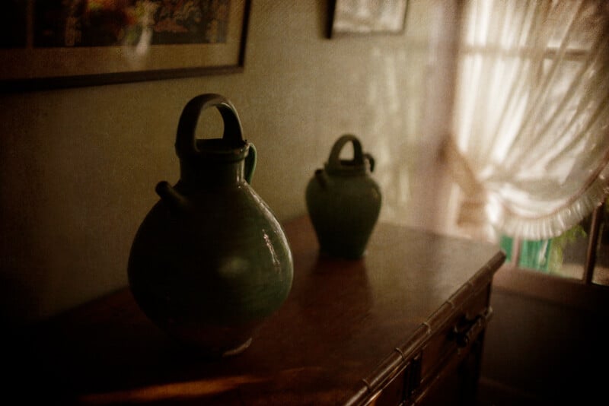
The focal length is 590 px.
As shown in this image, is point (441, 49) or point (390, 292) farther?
point (441, 49)

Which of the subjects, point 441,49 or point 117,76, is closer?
point 117,76

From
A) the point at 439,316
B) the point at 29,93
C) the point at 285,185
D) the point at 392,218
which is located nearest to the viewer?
the point at 29,93

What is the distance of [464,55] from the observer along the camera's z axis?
2.28 metres

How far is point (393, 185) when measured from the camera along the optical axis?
7.26 ft

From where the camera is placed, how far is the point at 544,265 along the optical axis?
224cm

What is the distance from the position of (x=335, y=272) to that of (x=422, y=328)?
0.89 feet

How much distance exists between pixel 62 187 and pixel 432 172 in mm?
1702

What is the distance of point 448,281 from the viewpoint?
4.15ft

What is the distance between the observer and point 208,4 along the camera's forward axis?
3.83 feet

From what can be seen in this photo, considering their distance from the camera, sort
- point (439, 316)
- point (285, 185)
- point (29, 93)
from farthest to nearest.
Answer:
point (285, 185)
point (439, 316)
point (29, 93)

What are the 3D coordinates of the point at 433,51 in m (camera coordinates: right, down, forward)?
(0.50, -0.59, 2.26)

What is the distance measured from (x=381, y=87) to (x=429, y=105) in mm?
397

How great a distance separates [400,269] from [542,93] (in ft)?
3.74

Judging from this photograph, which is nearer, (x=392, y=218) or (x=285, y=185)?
(x=285, y=185)

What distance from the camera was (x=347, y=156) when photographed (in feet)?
6.11

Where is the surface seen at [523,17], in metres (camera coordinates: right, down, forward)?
(0.78, -0.66, 2.08)

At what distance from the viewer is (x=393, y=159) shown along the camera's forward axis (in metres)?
2.17

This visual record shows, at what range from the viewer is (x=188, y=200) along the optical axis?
846mm

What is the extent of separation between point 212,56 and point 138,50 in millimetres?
202

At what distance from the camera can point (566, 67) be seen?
2.04 m

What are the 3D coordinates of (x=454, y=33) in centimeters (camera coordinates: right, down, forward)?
(58, -66, 229)

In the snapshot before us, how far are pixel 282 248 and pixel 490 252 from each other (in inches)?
29.0
